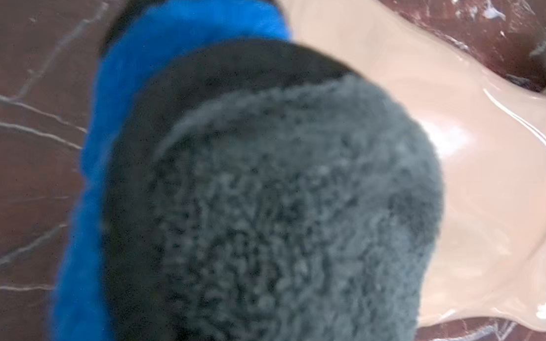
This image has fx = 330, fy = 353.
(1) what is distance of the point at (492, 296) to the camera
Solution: 18.5 centimeters.
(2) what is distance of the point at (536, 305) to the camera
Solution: 18.9 centimeters.
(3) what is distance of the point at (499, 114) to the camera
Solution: 18.2 centimeters.
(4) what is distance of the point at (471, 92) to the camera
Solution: 17.7 centimeters.
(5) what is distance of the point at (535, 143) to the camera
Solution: 18.8 centimeters.
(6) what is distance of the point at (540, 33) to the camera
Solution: 27.6 centimeters.
